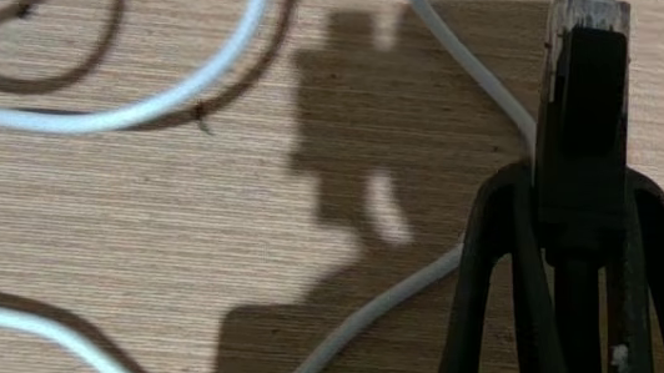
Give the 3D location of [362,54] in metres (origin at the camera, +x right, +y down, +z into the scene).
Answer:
(0.007, -0.027, 0.169)

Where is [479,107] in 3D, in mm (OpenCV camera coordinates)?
(30, -16, 162)

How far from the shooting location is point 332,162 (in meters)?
0.162

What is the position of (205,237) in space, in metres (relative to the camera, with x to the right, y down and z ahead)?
(-0.023, 0.010, 0.161)

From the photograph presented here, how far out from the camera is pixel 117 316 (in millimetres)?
158

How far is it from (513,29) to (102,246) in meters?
0.091

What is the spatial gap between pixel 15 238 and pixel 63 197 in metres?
0.011

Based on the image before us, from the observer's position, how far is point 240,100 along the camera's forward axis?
0.553 feet

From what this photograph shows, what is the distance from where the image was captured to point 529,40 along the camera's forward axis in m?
0.165

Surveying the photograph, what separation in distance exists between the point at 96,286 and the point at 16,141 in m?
0.034

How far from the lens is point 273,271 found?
157 millimetres

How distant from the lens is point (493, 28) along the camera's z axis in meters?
0.167

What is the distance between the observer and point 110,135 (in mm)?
170

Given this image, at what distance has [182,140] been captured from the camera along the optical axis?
6.60 inches

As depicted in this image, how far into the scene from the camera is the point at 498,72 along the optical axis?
16.3 cm

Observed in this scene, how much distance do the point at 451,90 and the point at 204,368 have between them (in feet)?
0.234

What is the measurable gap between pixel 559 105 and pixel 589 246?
2.1 centimetres
